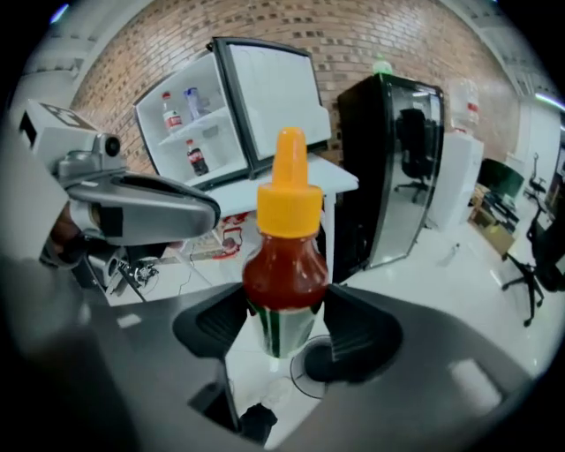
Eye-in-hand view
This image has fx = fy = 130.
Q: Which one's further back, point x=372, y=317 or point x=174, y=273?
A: point x=174, y=273
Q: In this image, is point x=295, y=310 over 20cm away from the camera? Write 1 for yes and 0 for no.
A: 0
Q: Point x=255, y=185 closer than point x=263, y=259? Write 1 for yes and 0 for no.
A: 0
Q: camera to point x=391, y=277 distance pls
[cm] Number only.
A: 70.3
